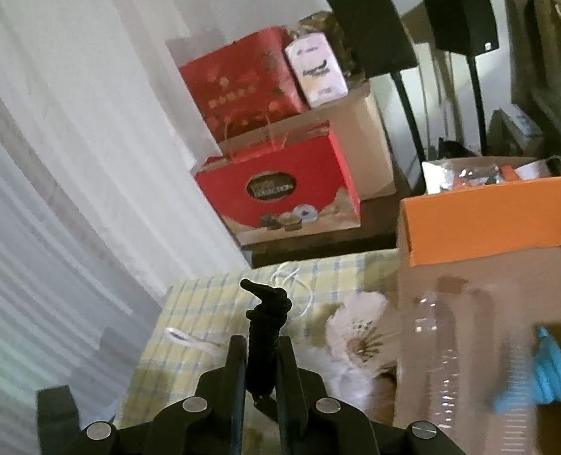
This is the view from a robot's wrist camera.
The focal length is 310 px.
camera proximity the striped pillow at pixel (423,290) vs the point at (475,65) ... No striped pillow in view.
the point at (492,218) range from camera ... 277 mm.
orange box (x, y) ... (521,313)
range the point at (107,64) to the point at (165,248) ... 357 mm.
